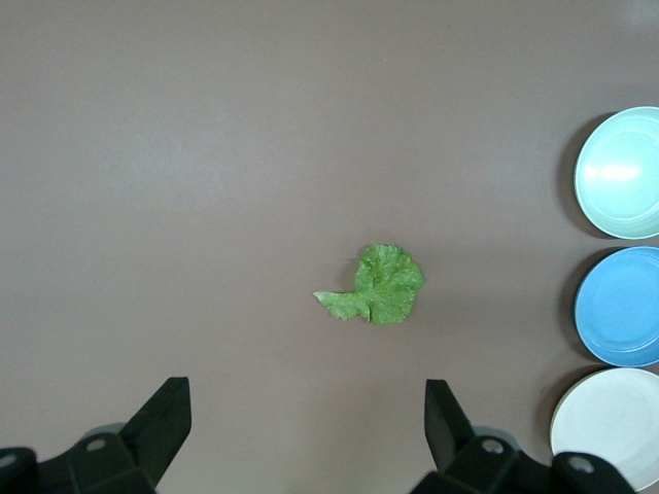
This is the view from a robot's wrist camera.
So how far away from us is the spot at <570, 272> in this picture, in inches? 25.3in.
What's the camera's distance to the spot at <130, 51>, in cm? 58.7cm.
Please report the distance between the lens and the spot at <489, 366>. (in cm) 66.1cm.
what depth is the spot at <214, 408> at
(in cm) 66.0cm.
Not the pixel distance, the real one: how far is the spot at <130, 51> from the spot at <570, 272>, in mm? 765mm.
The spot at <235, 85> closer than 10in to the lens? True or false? False.
